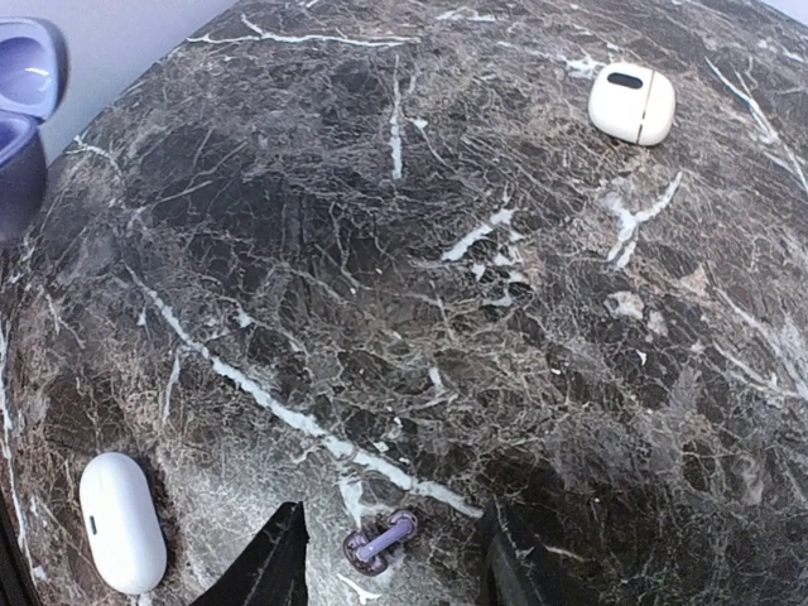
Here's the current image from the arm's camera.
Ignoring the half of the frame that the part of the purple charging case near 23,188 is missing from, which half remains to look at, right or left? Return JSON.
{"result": "left"}
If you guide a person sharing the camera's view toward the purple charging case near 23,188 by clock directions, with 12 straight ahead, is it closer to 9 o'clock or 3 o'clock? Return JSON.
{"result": "9 o'clock"}
